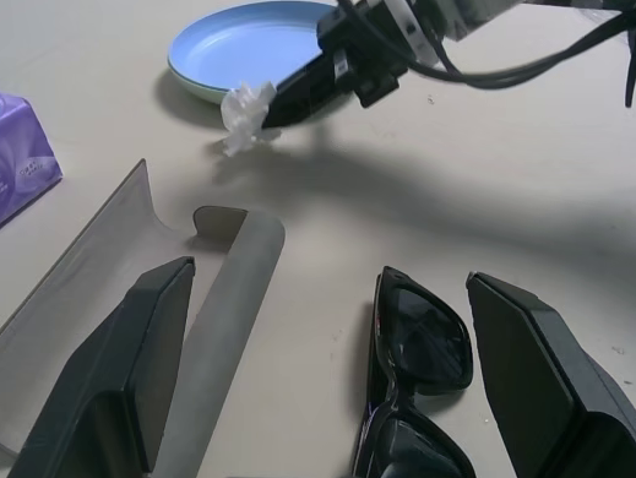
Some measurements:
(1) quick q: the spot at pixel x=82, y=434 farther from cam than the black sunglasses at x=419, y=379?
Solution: no
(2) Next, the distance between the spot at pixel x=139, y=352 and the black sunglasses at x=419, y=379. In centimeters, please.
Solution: 16.9 centimeters
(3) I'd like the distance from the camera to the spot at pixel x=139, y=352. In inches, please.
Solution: 3.3 inches
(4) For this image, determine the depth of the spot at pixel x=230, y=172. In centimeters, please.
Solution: 36.7 centimeters
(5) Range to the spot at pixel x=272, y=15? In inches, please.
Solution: 21.3 inches
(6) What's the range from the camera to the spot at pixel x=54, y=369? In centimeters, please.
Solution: 22.8 centimeters
